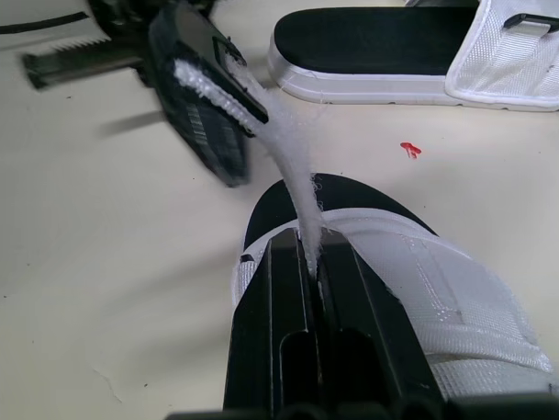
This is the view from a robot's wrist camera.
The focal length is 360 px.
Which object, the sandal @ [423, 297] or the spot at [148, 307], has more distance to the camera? The spot at [148, 307]
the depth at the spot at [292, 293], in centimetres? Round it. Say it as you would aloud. Seven centimetres
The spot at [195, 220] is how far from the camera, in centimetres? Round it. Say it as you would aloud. Seventeen centimetres
